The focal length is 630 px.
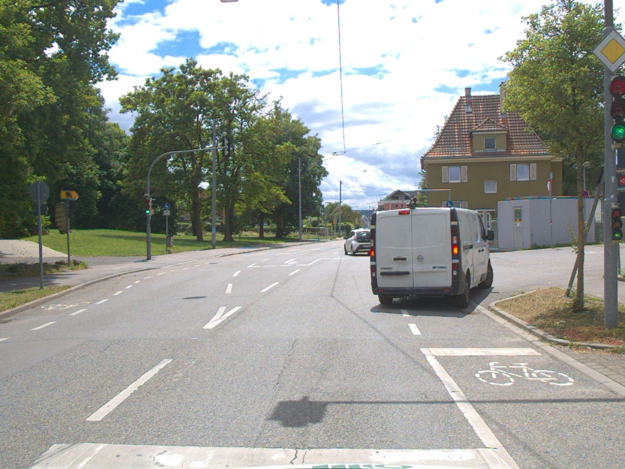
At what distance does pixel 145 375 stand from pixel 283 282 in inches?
472

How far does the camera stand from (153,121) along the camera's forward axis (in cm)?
5820

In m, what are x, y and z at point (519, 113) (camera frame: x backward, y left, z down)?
(-11.43, -3.79, -2.10)

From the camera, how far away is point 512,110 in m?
11.3

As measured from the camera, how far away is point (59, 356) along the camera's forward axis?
26.8 feet

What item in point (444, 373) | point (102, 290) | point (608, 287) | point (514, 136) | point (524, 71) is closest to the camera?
point (444, 373)

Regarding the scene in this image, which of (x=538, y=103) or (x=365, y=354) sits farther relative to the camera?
(x=538, y=103)

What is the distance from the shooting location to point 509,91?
12.1m

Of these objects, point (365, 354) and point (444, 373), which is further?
point (365, 354)

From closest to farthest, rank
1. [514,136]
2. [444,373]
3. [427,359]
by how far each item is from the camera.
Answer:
[444,373], [427,359], [514,136]

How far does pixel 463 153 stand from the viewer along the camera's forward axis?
51.0 meters

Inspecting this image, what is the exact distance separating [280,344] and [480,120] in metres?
48.1

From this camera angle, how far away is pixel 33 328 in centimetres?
1115

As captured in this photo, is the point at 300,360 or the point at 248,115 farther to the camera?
the point at 248,115

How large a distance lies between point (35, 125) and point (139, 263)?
13703 mm

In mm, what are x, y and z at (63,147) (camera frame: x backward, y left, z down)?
(-23648, 9239, -3057)

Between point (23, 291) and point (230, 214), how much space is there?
47776 millimetres

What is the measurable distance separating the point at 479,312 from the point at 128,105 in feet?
182

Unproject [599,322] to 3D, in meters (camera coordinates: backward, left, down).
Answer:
(-9.35, -4.30, 1.26)

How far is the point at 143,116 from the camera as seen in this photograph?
5854 cm

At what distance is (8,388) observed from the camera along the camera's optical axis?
649cm

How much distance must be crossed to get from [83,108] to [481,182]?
114ft

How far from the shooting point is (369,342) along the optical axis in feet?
28.8
